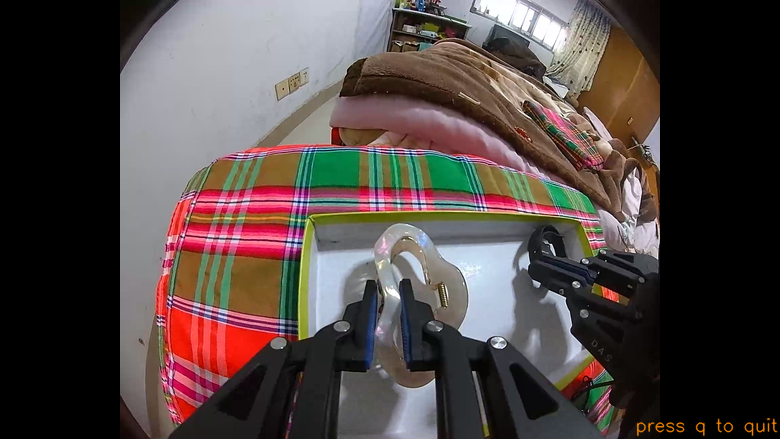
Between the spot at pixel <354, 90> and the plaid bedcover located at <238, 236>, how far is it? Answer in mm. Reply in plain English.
Roughly 296 millimeters.
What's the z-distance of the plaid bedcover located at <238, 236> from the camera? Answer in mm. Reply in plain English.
Depth: 137 millimeters.
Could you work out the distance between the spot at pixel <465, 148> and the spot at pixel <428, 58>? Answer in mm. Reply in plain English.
My estimate is 235 millimeters.
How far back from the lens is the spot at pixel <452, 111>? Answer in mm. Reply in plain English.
The spot at pixel <452, 111> sits about 282 millimeters away.
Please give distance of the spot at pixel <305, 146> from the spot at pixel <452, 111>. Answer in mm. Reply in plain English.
My estimate is 235 millimeters.
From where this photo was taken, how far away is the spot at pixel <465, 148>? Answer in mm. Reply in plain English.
About 307 millimeters.
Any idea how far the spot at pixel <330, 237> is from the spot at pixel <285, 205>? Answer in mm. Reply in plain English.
55 millimeters or so.
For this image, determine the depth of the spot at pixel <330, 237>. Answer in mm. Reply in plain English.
The spot at pixel <330, 237> sits about 139 millimeters away.
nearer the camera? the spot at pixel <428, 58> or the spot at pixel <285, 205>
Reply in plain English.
The spot at pixel <285, 205> is the nearer one.
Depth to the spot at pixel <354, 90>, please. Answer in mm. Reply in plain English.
Around 290 millimeters.
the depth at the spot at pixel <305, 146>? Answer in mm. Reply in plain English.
Close to 190 millimeters.
